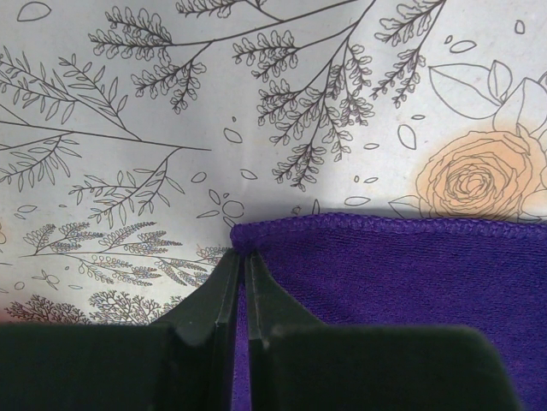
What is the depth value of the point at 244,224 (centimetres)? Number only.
14.1
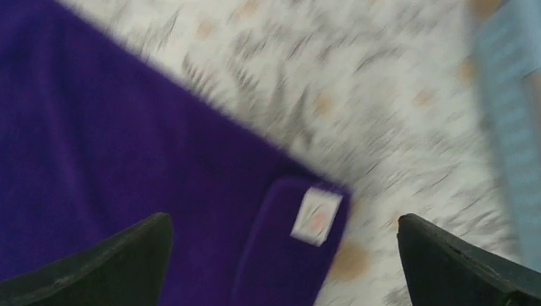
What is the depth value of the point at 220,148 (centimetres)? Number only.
30.0
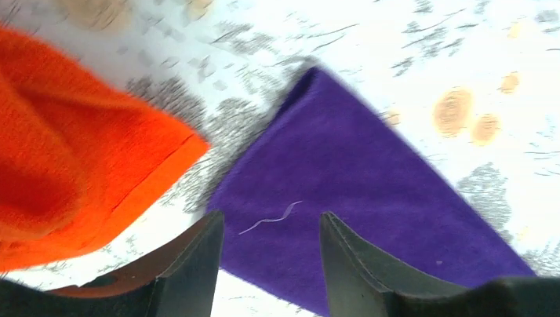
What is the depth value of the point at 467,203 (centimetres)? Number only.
28.2
